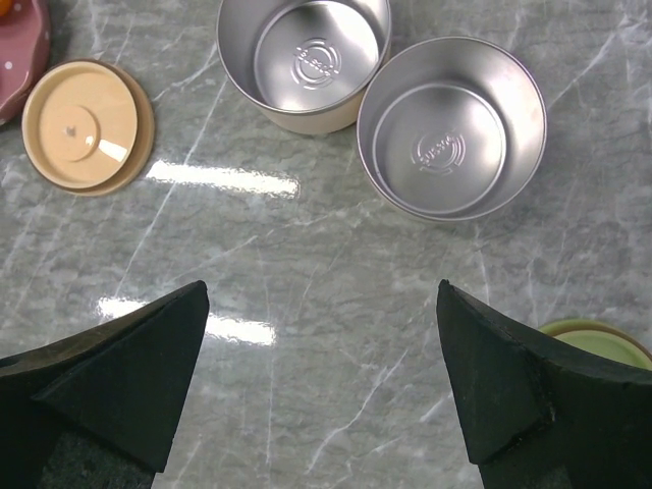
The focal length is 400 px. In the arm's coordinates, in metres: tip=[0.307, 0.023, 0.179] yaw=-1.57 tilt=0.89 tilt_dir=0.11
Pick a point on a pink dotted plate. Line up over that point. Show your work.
Pink dotted plate: pixel (25, 22)
Spot straight below the gripper: (358, 266)
Offset right in the image ≈ -0.281 m
Offset up in the image ≈ 0.206 m
Image right, in the arm's axes = (cos(yaw), sin(yaw)) = (cos(-1.57), sin(-1.57)) = (0.001, -1.000)
Image up, in the arm's axes = (-sin(yaw), cos(yaw)) = (1.000, 0.001)
Move = offset right × image right + offset up × image up = -0.281 × (0.001, -1.000) + 0.206 × (1.000, 0.001) = (0.206, 0.281) m
Goal = tip + move = (0.307, 0.023) + (0.206, 0.281) = (0.513, 0.304) m
Distance to move = √(0.206² + 0.281²) = 0.348 m
Already lined up (within 0.02 m)? 0.348 ≥ 0.02, so no
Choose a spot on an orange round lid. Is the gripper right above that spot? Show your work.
Orange round lid: pixel (79, 116)
Spot straight below the gripper: (358, 266)
Offset right in the image ≈ -0.233 m
Offset up in the image ≈ 0.125 m
Image right, in the arm's axes = (cos(yaw), sin(yaw)) = (cos(-1.57), sin(-1.57)) = (0.001, -1.000)
Image up, in the arm's axes = (-sin(yaw), cos(yaw)) = (1.000, 0.001)
Move = offset right × image right + offset up × image up = -0.233 × (0.001, -1.000) + 0.125 × (1.000, 0.001) = (0.125, 0.233) m
Goal = tip + move = (0.307, 0.023) + (0.125, 0.233) = (0.432, 0.256) m
Distance to move = √(0.125² + 0.233²) = 0.264 m
Lined up (within 0.02 m)? 0.264 ≥ 0.02, so no
